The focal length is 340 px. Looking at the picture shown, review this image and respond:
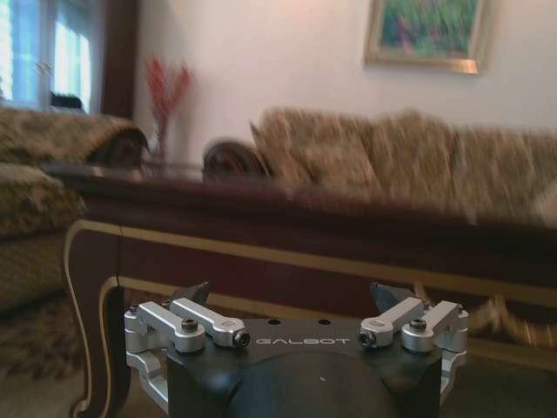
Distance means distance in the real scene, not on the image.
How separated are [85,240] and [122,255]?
71 mm

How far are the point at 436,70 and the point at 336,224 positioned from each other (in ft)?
6.75

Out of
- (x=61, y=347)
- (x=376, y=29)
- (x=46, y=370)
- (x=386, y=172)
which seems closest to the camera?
(x=46, y=370)

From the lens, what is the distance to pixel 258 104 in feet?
7.71

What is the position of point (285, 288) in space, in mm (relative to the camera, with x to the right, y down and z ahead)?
(16, 113, 499)

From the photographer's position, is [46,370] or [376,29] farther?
[376,29]

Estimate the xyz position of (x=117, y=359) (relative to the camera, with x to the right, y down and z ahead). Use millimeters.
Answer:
(-287, 271, 618)

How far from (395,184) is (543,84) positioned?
1.10 m

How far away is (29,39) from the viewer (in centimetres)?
228.3

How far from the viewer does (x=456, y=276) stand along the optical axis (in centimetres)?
45.0

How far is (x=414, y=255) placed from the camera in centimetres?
45.4

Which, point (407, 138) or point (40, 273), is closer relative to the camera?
point (40, 273)

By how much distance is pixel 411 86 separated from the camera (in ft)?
6.96

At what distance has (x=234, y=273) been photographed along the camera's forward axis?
513 mm

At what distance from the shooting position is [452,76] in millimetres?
2059

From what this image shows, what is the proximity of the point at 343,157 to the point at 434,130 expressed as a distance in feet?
1.83

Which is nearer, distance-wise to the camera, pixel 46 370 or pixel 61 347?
pixel 46 370

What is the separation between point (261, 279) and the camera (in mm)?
505

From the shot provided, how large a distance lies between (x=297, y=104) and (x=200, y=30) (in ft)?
2.90

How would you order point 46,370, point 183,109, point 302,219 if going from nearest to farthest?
point 302,219, point 46,370, point 183,109

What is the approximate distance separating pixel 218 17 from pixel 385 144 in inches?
57.63

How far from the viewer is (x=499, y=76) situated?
201.9 cm

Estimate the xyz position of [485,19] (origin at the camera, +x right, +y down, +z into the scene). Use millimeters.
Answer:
(1249, -1135, 1992)
